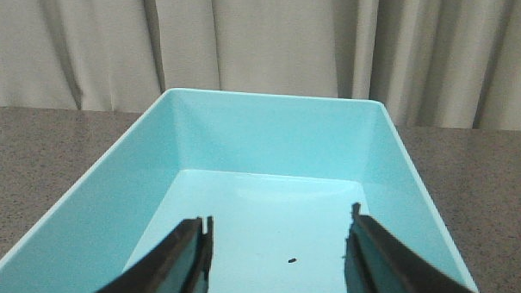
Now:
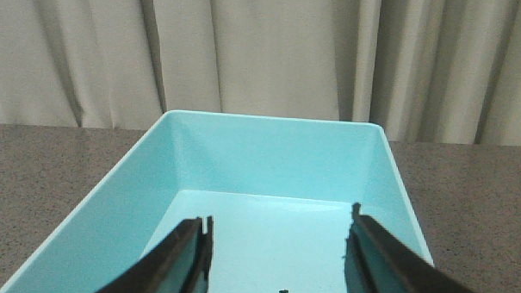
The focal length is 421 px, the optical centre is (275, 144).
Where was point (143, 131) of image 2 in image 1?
[142, 112]
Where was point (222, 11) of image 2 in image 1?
out of view
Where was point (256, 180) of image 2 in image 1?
[256, 159]
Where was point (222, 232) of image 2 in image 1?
[226, 210]
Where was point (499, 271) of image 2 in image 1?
[497, 245]
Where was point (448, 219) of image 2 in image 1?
[446, 197]
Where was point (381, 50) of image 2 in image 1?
[380, 34]
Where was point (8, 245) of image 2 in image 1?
[8, 218]
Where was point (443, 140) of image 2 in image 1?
[442, 125]
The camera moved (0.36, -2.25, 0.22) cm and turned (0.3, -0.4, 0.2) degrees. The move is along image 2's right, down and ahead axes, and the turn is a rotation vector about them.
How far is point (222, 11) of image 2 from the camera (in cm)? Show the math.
In image 1: out of view, so can't triangulate
Estimated depth ≈ 60.6 cm
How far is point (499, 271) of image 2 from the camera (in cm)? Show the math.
In image 1: (497, 245)
Lens distortion: small
Corrected for the turn = (497, 245) rotated by (-0.3, 0.4, -0.2) degrees = (501, 247)
Shift in y = 247 - 271 = -24 px
Pixels from centre = 247 - 144 = 103 px
Depth = (focal length × move down - pixels from centre × move ahead) / shift = (421 × (-2.25) - 103 × 0.22) / (-24) = (-947.25 - 22.66) / (-24) = -969.91 / (-24) = 40.4 cm
